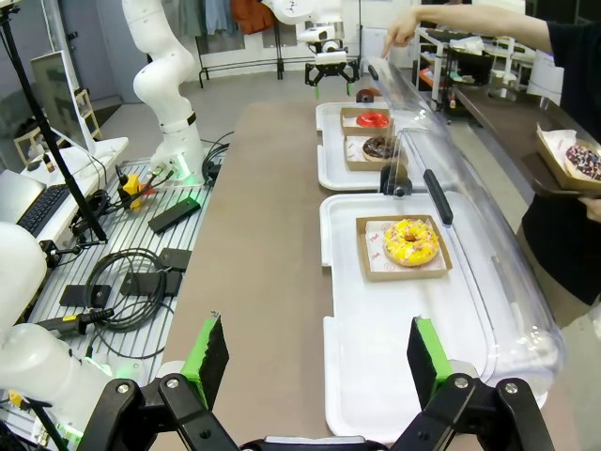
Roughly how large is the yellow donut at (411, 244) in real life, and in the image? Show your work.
Actual size ≈ 9.4 cm
Edge pixels: (384, 242), (439, 242)
Size in the image = 439 - 384 = 55 px
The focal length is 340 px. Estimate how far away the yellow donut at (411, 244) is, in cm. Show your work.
Distance = focal length · actual size / size in the image = 340 · 9.4 / 55 = 58.1 cm
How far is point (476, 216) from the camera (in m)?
0.36
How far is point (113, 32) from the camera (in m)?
3.01
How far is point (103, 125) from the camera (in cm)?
332.9
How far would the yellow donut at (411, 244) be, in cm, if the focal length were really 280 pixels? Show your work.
Distance = focal length · actual size / size in the image = 280 · 9.4 / 55 = 47.9 cm
